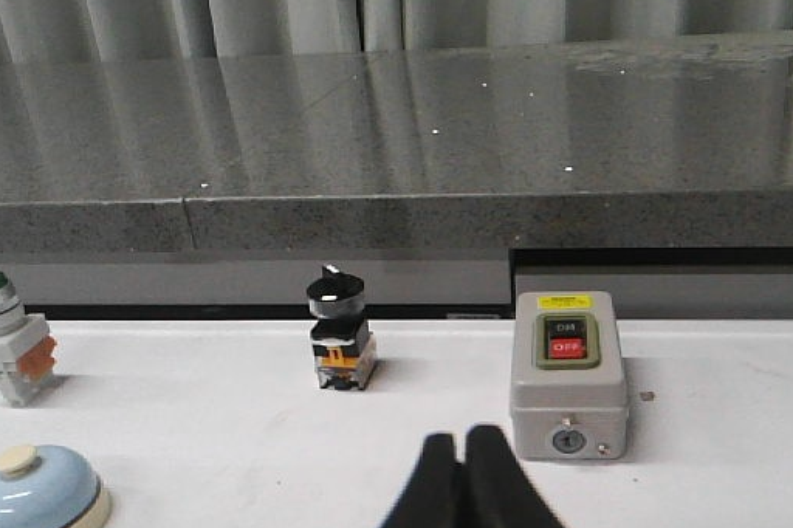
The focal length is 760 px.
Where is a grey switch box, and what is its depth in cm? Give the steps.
Pixel: (570, 412)
Edge pixels: (511, 375), (623, 375)
Size in the image = 623 - 511 = 112 px
Physical size: about 5.5 cm
Depth = focal length * physical size / size in the image = 760 * 5.5 / 112 = 37.3 cm
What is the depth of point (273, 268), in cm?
55.1
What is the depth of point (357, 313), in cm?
45.6
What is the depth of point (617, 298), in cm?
52.9
